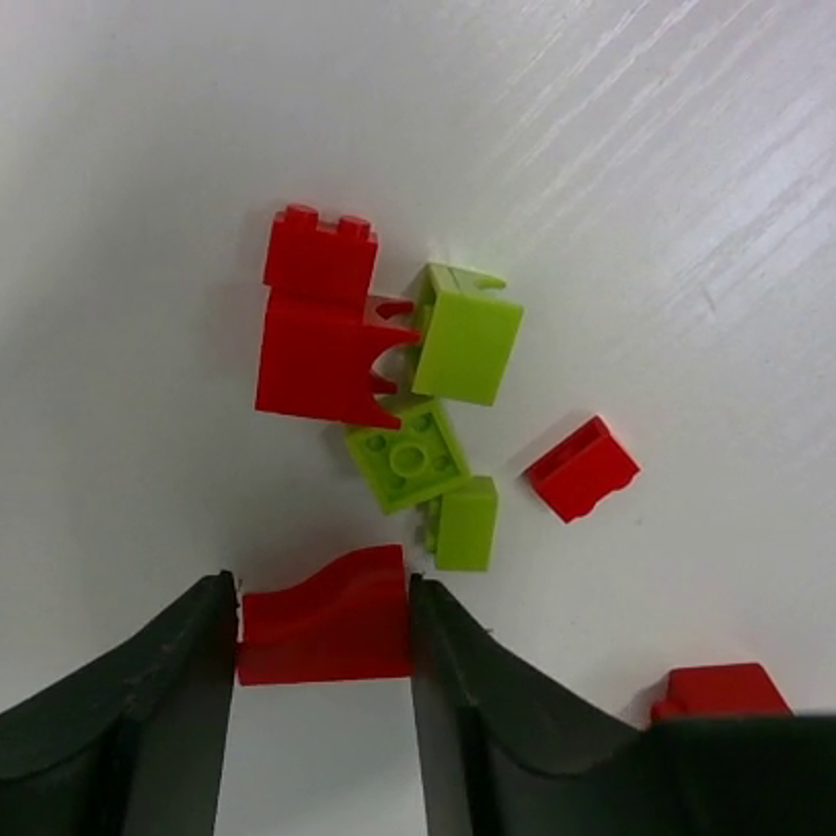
If the photo is rotated 180 degrees, on which side of the lime yellow-green brick @ [465, 323] does the red curved lego @ [333, 627] appear, right or left? -> Right
Which side of the lime yellow-green brick @ [465, 323] needs a block so the red curved lego @ [333, 627] can't slide sideways into it, left or right, from the camera's view? -> Left
Reading the picture as a north-up map, is the lime yellow-green brick @ [465, 323] further north than the red curved lego @ [333, 627]? -> Yes
